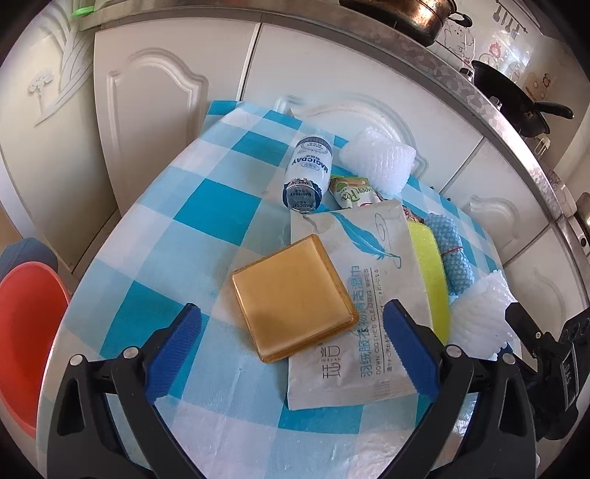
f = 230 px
### Can you measure the surface at x=198, y=378 to the surface at x=419, y=273? Roughly is fine.
15 centimetres

### Compare the depth of the surface at x=419, y=273 and the surface at x=198, y=378; which is closer to the camera?
the surface at x=198, y=378

### The surface at x=423, y=311 is how far from the camera? Roughly is fine.
12 centimetres

### The surface at x=304, y=185 is less than 35 centimetres from camera, true?
yes

### Let me know the depth of the surface at x=291, y=86. Roughly is fine.
29 centimetres

